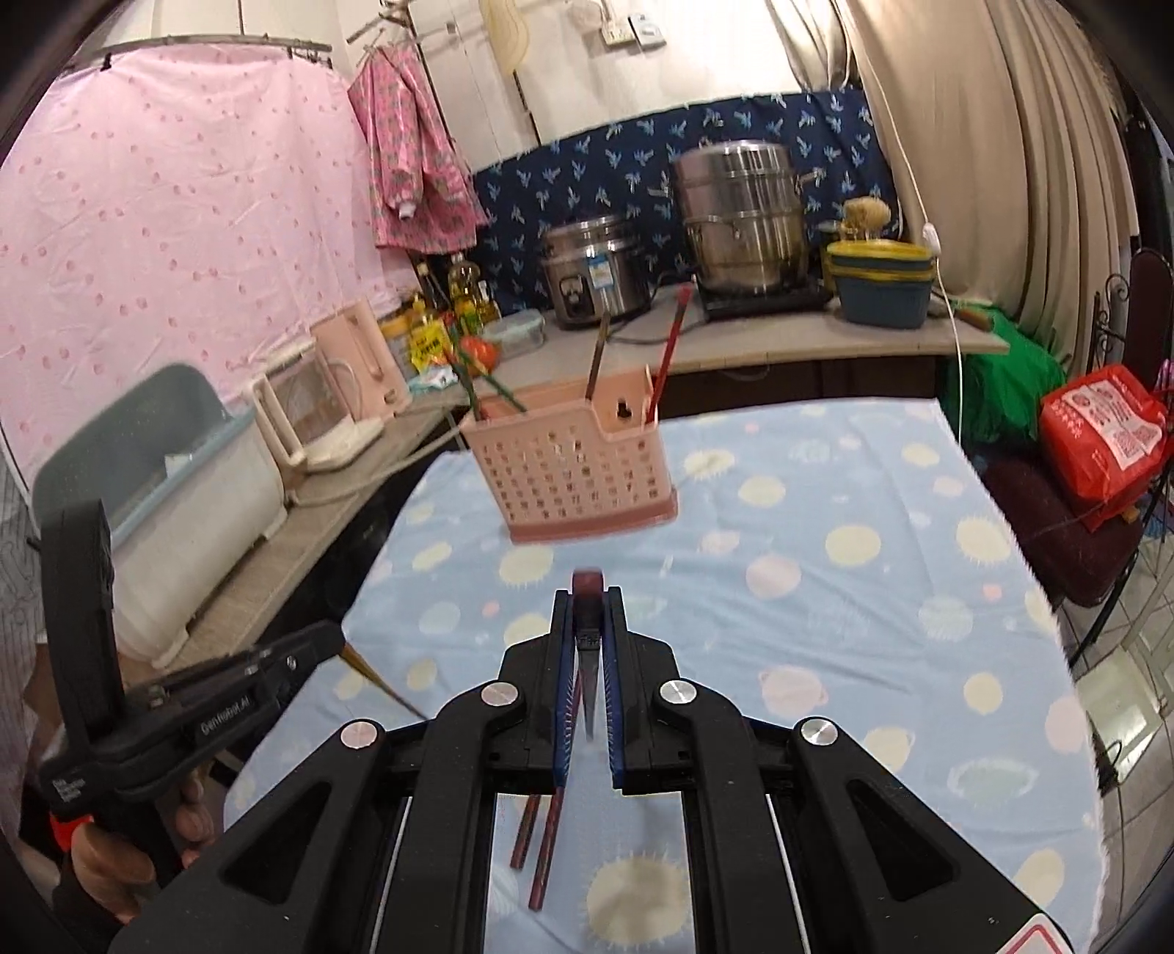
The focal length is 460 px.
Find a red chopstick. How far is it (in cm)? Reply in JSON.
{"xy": [548, 849], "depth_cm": 21.9}
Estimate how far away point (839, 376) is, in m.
0.774
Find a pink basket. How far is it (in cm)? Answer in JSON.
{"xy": [581, 469], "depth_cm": 43.1}
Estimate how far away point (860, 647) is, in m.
0.272
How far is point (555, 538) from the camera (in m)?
0.482
